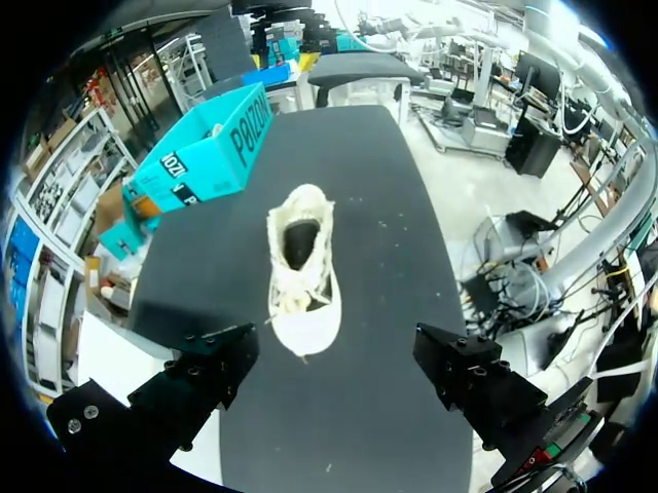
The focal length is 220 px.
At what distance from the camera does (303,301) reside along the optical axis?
0.244 m

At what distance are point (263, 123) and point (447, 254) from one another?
0.619 meters

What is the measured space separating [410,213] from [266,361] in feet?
1.122

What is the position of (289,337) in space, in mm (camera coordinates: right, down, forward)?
(-55, 101, 243)

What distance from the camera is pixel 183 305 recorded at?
0.327 meters

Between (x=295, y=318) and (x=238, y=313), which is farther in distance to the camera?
(x=238, y=313)

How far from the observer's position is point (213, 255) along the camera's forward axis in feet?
1.233

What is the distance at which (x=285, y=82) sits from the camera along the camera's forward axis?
3.405ft

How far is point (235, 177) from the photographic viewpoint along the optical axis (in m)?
0.417

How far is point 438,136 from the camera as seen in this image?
1608mm

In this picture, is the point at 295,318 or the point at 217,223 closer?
the point at 295,318

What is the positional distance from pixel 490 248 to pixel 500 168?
1.225 meters

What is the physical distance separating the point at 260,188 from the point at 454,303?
442 millimetres

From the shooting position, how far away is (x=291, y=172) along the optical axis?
0.468m

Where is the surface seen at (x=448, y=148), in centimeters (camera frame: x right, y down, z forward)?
(99.7, -92.0, 156.8)

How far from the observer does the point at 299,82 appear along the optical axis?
107.7 cm

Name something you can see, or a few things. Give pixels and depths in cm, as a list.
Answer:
- shoe (300, 271): 24.6 cm

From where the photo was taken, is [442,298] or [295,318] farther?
[442,298]
